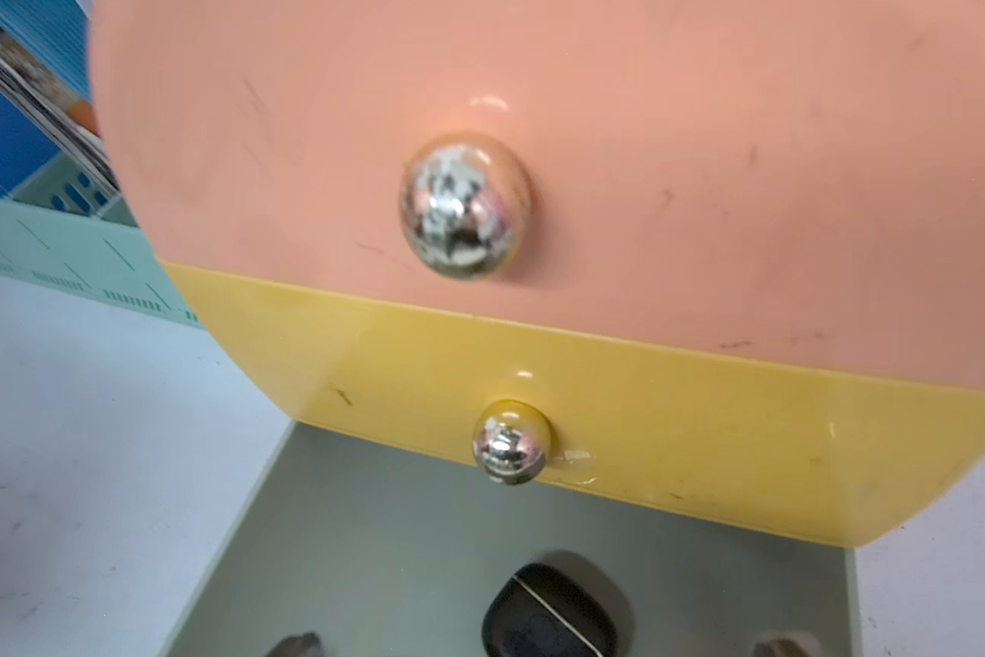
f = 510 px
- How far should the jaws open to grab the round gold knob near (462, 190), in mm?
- 23 millimeters
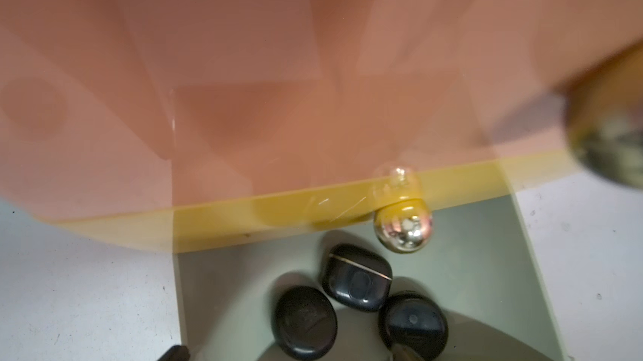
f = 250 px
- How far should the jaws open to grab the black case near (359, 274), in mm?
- 52 millimeters
